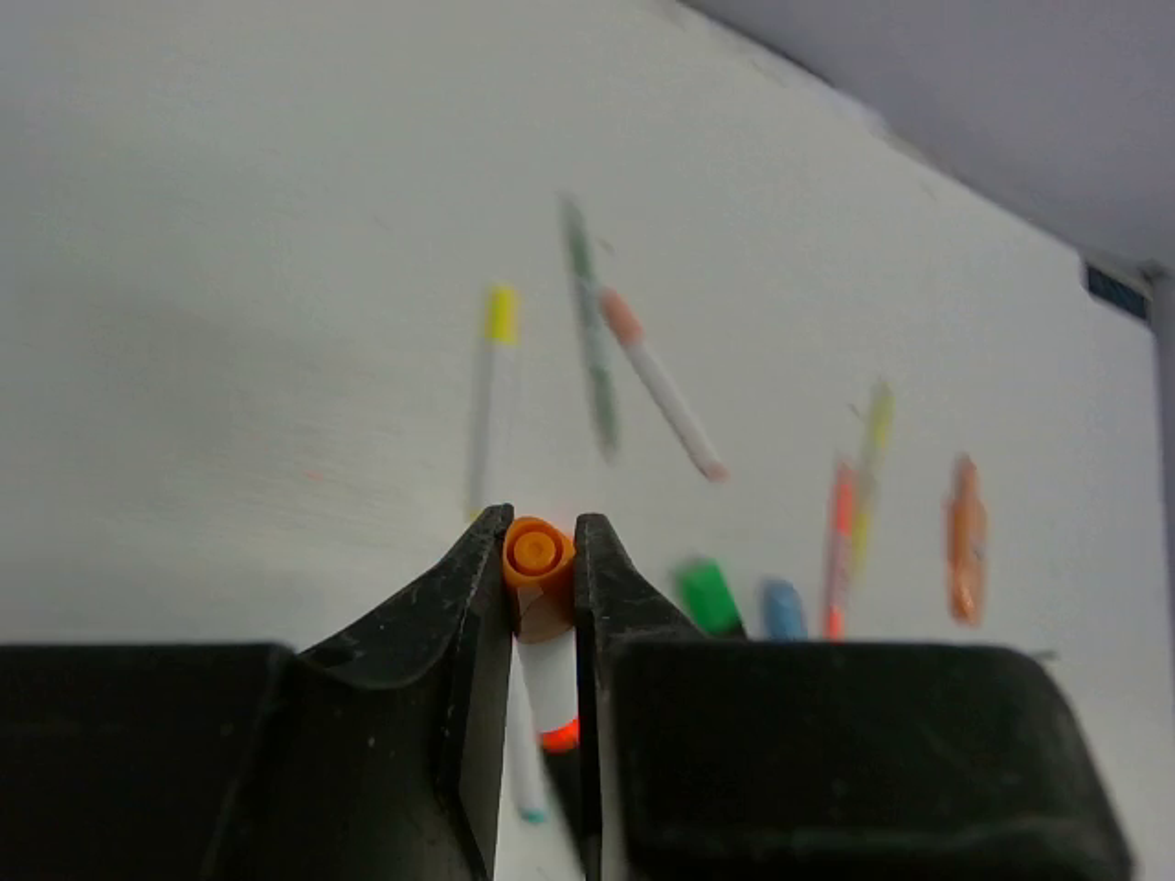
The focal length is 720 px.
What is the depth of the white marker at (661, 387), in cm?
41.6
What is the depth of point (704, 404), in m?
0.425
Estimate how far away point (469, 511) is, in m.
0.352
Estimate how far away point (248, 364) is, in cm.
31.6
